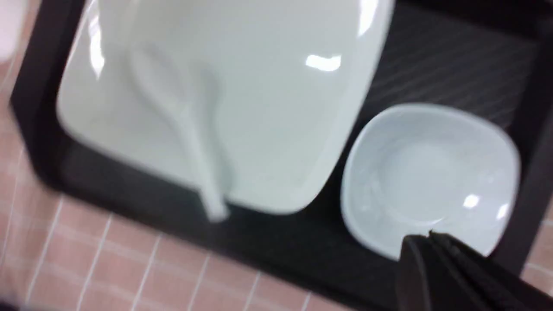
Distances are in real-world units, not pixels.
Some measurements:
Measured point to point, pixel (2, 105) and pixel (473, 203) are 418 mm apart.
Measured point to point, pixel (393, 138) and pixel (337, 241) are 101 mm apart.
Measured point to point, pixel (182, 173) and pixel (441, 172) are 218 mm apart.
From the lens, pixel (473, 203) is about 329 mm away.
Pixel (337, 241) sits 343 mm from the camera.
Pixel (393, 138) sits 323 mm from the camera.
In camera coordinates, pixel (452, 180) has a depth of 333 mm.
